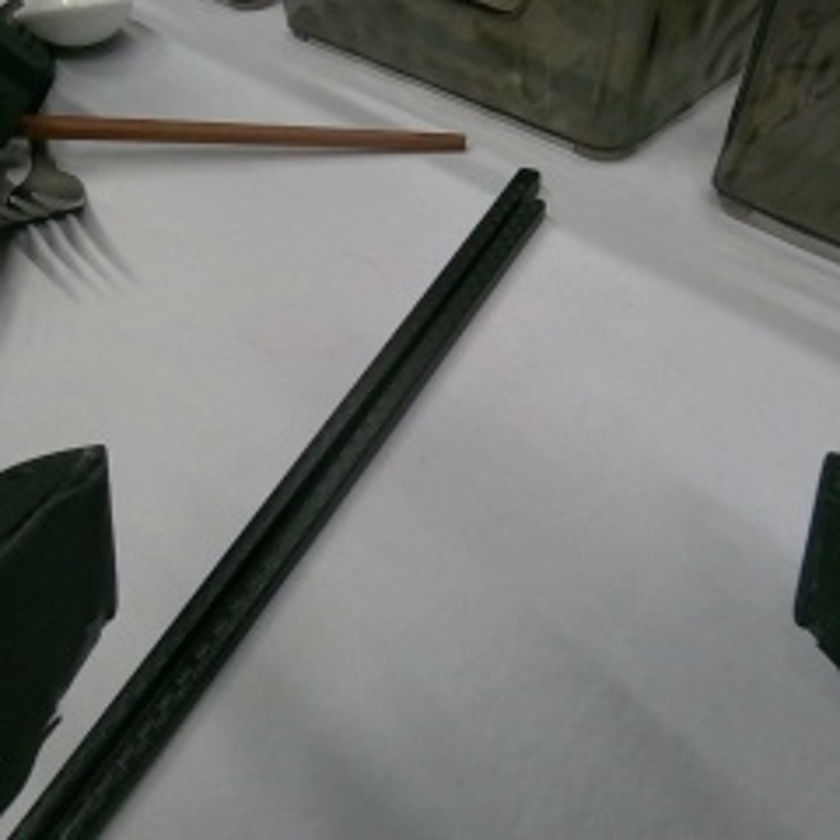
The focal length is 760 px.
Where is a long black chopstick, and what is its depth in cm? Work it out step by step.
Position in the image: (320, 474)
Endpoints: (268, 500), (316, 536)
Apparent size = √((316 − 268)² + (536 − 500)²) = 60 px
Real size ≈ 1.2 cm
Distance from the camera = focal length × real size / apparent size = 760 × 1.2 / 60 = 15.2 cm
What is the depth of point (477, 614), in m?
0.132
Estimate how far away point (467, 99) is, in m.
0.239
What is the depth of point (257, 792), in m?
0.117
